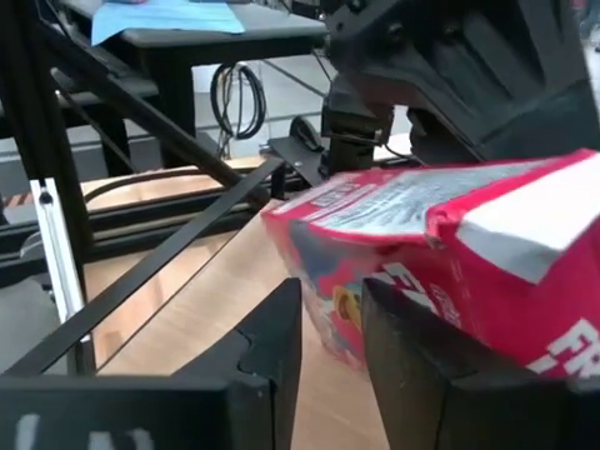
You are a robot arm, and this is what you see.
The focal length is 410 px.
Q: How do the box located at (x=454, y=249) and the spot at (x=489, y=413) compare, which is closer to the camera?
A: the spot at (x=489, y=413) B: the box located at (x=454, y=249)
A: A: the spot at (x=489, y=413)
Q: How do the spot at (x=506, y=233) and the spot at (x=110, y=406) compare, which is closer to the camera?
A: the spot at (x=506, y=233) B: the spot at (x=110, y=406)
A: B: the spot at (x=110, y=406)
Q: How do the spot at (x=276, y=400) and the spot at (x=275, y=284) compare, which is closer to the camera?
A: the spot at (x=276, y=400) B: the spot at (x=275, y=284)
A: A: the spot at (x=276, y=400)
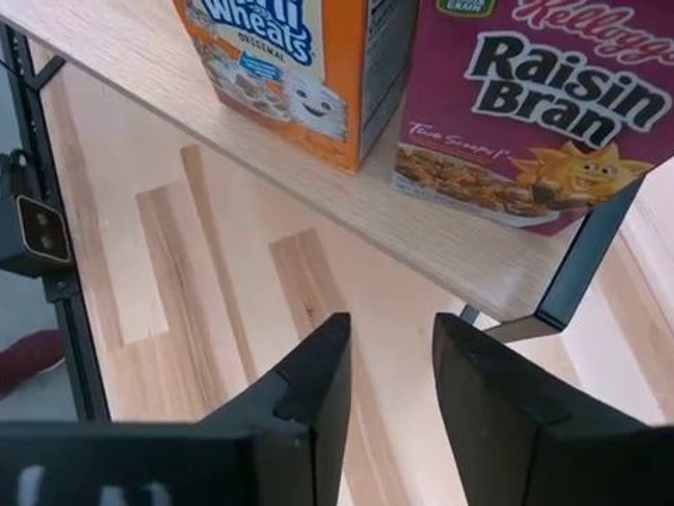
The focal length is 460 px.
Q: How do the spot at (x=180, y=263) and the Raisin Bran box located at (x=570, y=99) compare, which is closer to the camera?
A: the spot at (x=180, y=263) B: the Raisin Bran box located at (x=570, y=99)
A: B: the Raisin Bran box located at (x=570, y=99)
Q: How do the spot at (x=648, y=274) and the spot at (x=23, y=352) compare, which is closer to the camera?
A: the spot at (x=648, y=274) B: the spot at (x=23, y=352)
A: A: the spot at (x=648, y=274)
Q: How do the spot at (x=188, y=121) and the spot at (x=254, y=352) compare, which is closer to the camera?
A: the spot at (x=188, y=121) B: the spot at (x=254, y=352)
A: A: the spot at (x=188, y=121)
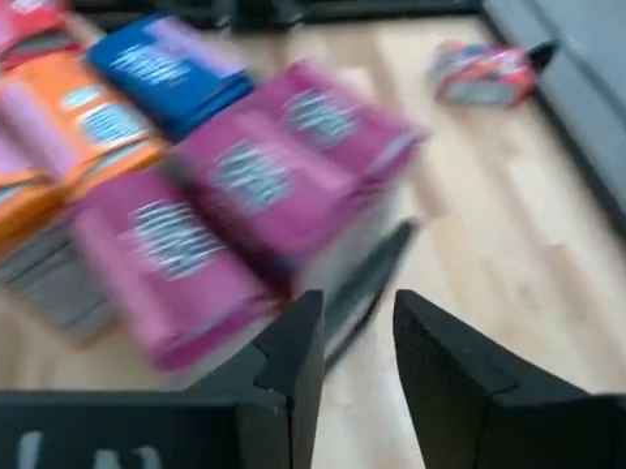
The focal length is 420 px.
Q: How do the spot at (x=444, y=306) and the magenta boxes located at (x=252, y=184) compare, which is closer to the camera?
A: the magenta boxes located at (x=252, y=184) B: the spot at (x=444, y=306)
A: A: the magenta boxes located at (x=252, y=184)
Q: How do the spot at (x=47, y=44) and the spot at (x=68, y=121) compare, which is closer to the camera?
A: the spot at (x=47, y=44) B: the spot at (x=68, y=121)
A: B: the spot at (x=68, y=121)
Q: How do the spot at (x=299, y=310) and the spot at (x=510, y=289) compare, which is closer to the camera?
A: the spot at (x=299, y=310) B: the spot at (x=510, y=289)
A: A: the spot at (x=299, y=310)
